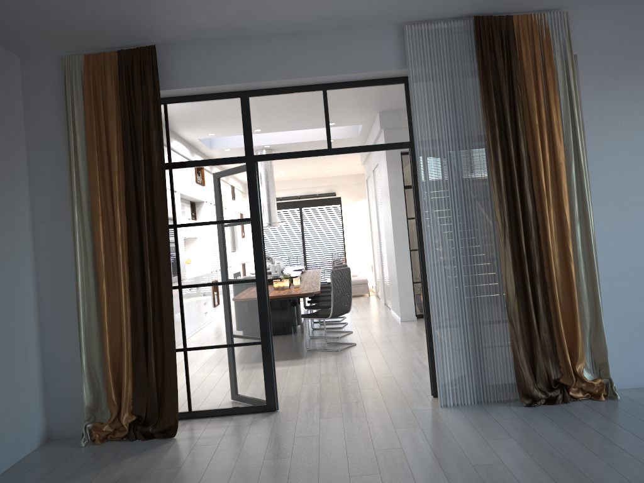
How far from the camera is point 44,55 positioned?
451 centimetres

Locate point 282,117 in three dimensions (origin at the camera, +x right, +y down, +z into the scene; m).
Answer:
(-0.34, -0.93, 4.71)

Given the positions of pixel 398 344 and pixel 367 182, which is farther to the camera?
pixel 367 182

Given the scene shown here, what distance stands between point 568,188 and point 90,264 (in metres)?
3.81

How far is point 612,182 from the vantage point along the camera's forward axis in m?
4.47

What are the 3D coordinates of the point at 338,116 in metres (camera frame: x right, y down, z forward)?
(0.14, -0.94, 4.71)

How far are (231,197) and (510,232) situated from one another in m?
2.28

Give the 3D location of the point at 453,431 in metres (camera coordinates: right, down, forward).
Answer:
(0.90, 1.40, 3.82)

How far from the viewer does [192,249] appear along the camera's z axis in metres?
4.68

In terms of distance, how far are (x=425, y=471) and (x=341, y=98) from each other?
294 cm

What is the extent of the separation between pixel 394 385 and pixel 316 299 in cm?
408

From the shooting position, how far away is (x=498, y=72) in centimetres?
436

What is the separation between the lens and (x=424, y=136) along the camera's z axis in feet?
14.6

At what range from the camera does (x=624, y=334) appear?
4.44m

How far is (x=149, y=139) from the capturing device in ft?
14.4

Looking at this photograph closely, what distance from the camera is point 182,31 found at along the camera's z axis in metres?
4.27

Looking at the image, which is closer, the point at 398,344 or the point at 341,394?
the point at 341,394

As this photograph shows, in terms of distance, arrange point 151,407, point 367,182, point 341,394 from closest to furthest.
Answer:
point 151,407
point 341,394
point 367,182

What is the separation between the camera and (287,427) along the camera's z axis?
421 centimetres

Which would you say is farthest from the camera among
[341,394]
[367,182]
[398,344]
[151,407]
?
[367,182]

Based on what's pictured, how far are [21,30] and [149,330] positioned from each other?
7.79 ft

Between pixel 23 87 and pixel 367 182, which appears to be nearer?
pixel 23 87

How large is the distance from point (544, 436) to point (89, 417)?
10.9 ft
